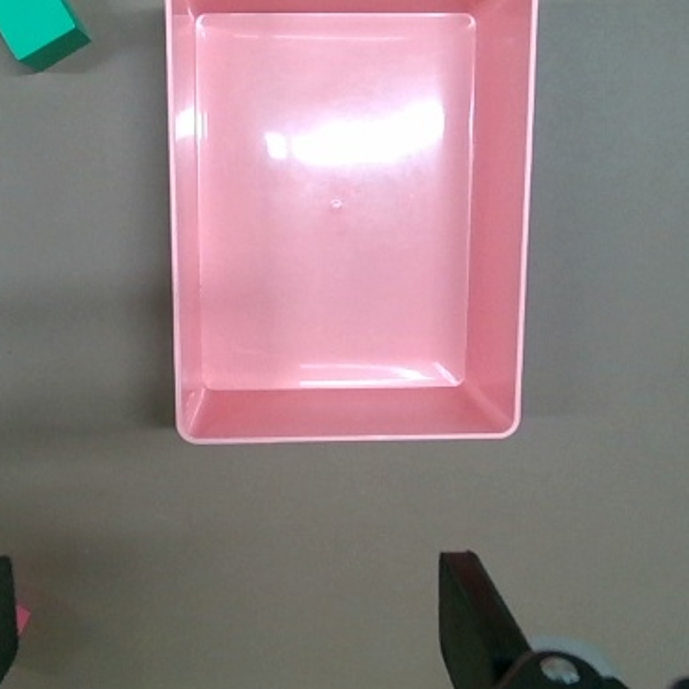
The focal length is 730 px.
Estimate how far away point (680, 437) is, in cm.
61.1
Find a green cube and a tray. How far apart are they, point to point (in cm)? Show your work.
Green cube: at (36, 15), depth ≈ 49.9 cm
Tray: at (523, 206), depth ≈ 48.4 cm
Difference across the image ≈ 35.9 cm
Depth difference = 49.9 - 48.4 = 1.5 cm
Total distance = √(difference across the image² + depth difference²) = √(35.9² + 1.5²) = 35.9 cm
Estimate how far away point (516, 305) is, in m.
0.499
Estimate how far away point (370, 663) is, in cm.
63.8
